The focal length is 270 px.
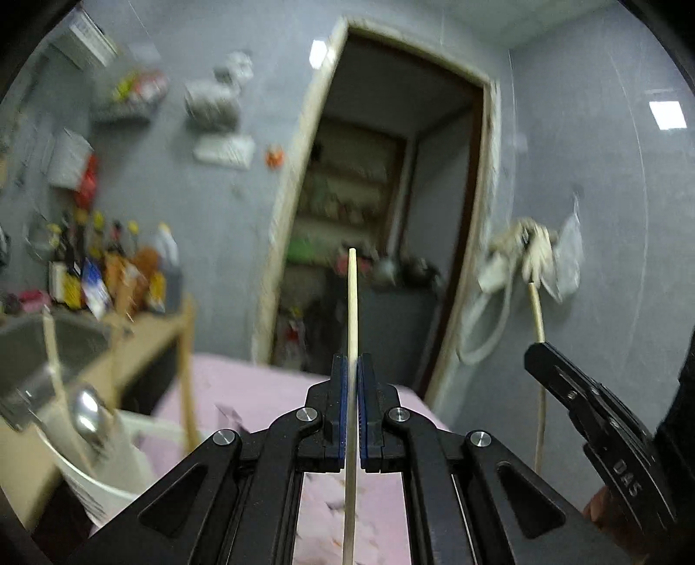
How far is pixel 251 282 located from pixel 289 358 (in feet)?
3.643

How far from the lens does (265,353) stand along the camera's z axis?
0.820 meters

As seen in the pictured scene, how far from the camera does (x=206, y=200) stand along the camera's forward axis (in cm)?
67.1

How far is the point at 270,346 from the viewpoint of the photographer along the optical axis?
832 mm

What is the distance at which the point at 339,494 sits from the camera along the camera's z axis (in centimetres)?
24.7

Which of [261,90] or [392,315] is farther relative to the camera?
[392,315]

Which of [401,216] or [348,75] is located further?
[401,216]

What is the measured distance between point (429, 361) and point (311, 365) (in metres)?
0.943

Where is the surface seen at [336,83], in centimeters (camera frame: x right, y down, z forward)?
(-8.7, -150.0, 147.4)

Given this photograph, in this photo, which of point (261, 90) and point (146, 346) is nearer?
point (146, 346)

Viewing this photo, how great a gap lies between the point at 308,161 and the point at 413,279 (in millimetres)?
1281

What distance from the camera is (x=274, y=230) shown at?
29.60 inches

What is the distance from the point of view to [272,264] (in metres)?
0.773

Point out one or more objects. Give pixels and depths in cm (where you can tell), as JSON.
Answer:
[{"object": "pink floral cloth", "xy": [269, 391], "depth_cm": 42.9}, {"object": "metal spoon", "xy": [87, 412]}, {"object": "white utensil holder", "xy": [108, 469]}, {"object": "wooden chopstick", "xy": [352, 313]}, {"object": "sink", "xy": [81, 339]}, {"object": "doorway", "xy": [382, 226], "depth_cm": 211.4}]

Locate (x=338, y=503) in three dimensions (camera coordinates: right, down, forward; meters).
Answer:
(-0.012, 0.238, 0.233)

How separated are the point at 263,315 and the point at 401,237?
4.827 feet

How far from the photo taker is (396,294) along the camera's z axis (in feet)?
4.246

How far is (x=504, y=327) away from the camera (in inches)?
34.77
